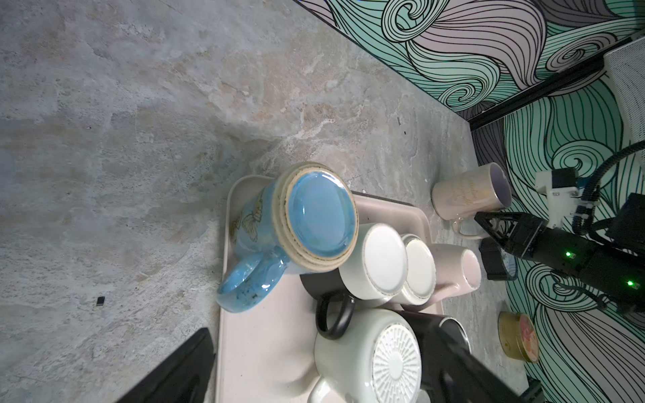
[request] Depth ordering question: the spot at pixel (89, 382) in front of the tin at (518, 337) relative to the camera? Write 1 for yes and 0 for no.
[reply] 1
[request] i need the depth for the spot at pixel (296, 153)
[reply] 32.3 cm.
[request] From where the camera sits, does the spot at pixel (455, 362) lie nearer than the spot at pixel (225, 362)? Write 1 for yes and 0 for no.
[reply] 1
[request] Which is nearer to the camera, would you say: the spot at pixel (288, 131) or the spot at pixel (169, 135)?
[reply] The spot at pixel (169, 135).
